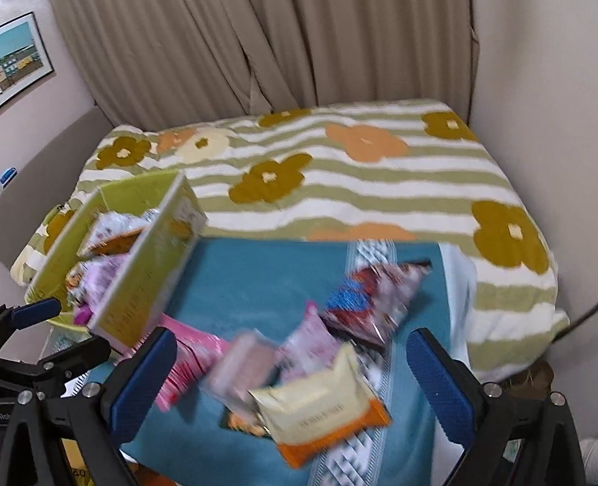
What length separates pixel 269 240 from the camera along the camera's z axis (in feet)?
1.451

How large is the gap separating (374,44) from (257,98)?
67.4 cm

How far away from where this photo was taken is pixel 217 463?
0.226 metres

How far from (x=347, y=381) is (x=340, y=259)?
19.6 cm

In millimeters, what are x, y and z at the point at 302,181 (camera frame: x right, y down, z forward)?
(10, -174, 767)

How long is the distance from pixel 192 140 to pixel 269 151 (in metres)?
0.456

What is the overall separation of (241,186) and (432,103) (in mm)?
971

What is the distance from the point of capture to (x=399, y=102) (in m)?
1.112

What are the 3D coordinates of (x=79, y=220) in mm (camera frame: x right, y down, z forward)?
(-451, -51, 431)

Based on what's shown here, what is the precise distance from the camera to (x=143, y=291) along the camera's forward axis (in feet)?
1.083

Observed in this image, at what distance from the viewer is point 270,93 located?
126.2cm

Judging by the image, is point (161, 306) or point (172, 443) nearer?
point (172, 443)

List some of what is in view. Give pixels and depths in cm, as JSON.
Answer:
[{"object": "green box", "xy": [141, 288], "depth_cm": 32.8}, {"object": "pink striped packet", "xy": [186, 364], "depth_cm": 28.0}, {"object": "pale pink packet", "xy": [311, 346], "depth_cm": 26.3}, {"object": "teal cloth", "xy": [253, 279], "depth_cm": 39.5}]

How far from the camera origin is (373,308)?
25.9 centimetres

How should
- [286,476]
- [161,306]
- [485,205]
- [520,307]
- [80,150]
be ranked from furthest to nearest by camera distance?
1. [80,150]
2. [485,205]
3. [520,307]
4. [161,306]
5. [286,476]

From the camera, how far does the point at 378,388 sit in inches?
10.29

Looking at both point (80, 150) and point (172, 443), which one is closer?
point (172, 443)

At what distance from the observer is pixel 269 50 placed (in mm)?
1084
